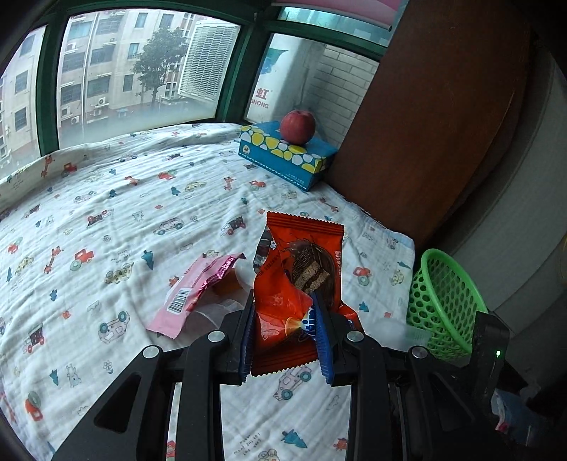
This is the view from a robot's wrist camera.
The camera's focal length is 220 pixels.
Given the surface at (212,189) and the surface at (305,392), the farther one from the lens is the surface at (212,189).
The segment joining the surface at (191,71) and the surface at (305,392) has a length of 79.9 cm.
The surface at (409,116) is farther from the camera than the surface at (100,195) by 5.1 cm.
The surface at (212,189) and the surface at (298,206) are 17.9 cm apart.
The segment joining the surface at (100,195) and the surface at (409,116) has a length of 64.4 cm.
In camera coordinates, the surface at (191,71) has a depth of 47.1 cm.
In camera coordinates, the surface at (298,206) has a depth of 45.1 cm.
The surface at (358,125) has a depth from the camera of 42.6 cm.
